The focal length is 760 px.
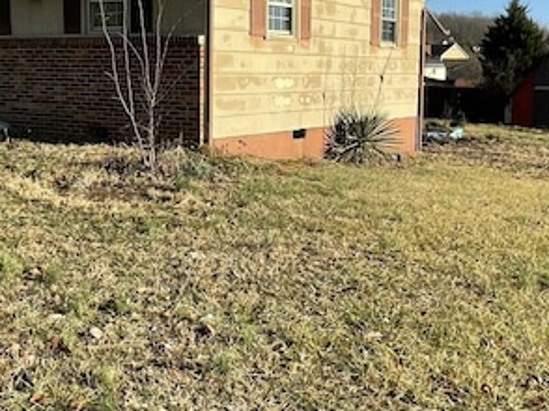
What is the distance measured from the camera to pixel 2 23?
11.9 meters

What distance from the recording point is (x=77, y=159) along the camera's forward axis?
9239 mm

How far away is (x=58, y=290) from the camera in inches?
190

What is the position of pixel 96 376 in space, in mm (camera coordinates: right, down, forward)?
(-881, 838, 3752)

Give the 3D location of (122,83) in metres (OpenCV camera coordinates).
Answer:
(-2.21, -1.77, 10.81)

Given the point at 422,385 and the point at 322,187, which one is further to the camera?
the point at 322,187

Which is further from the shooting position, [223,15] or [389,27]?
[389,27]

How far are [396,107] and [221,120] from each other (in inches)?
244

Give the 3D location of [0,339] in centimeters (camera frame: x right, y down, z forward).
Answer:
(-147, 71, 407)

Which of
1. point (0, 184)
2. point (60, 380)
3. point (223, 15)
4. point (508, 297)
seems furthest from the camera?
point (223, 15)

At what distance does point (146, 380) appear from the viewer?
3.77 m

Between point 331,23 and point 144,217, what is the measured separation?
7273 millimetres

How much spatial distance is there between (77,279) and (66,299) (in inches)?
15.5

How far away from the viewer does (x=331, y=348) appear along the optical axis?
4282 millimetres

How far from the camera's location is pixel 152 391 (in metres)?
3.66

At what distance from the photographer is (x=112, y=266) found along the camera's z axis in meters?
5.39

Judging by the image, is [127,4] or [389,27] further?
[389,27]

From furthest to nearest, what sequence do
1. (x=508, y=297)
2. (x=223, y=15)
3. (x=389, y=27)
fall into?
1. (x=389, y=27)
2. (x=223, y=15)
3. (x=508, y=297)

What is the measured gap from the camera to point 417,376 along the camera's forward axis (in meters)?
4.02

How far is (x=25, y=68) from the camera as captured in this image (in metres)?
11.5

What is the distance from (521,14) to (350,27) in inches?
1024

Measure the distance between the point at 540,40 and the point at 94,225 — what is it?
34.8m

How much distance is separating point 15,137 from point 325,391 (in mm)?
8841
